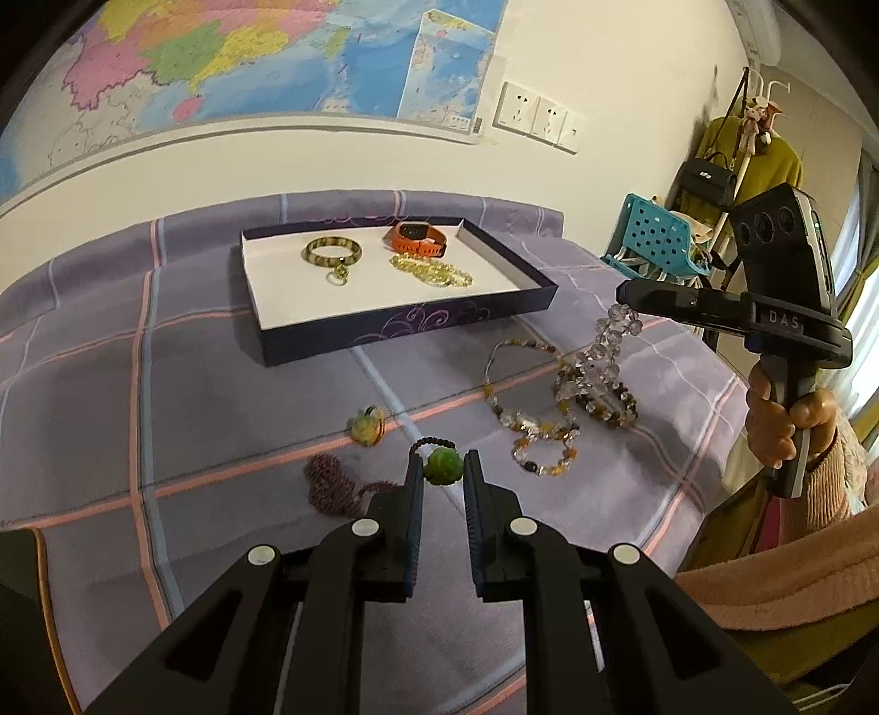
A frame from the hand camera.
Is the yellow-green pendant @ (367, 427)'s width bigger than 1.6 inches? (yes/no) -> no
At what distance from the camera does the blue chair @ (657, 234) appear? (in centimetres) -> Looks like 75.4 centimetres.
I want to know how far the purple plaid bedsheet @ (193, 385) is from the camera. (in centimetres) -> 18.0 centimetres, roughly.
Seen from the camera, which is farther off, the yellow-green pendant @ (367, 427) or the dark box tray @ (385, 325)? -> The more distant is the dark box tray.
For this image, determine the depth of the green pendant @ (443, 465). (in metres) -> About 0.123 metres from the camera.
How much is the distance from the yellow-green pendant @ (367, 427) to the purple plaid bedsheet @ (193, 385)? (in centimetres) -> Around 12.4 centimetres.
